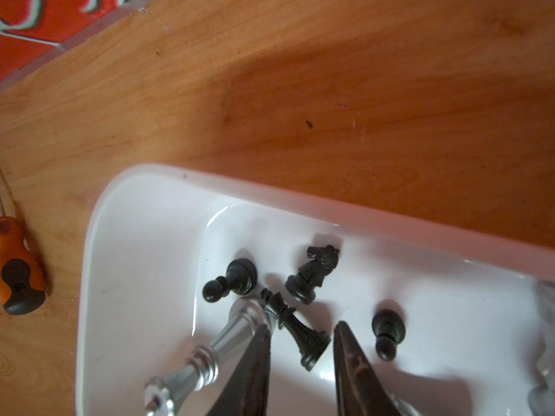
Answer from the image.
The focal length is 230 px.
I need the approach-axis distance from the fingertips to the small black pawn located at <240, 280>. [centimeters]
4.4 cm from the fingertips.

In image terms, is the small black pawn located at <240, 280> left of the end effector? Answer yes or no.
yes

